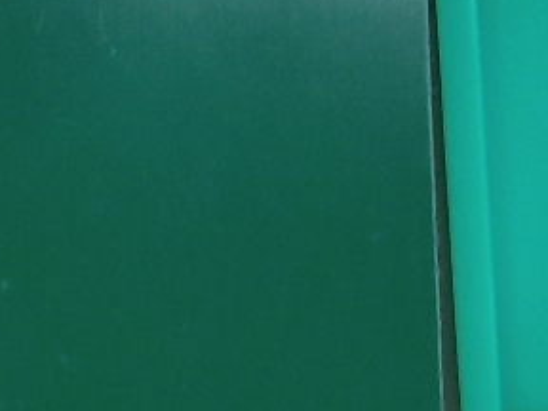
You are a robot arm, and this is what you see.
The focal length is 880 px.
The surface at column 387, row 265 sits 10.4 inches from the camera.
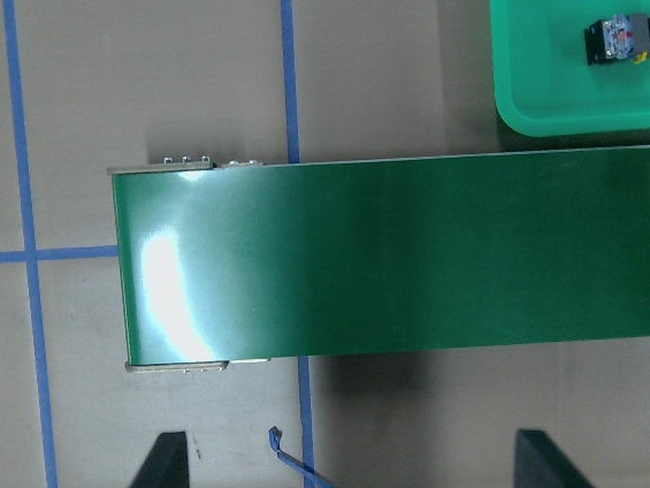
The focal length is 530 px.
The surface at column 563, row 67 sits 18.4 inches from the camera.
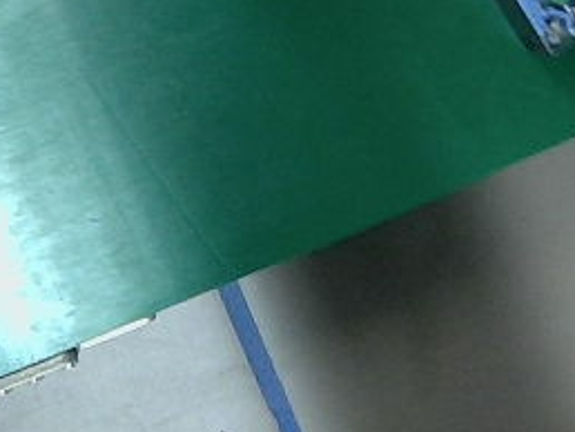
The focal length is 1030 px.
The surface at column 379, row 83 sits 15.0 inches from the camera.
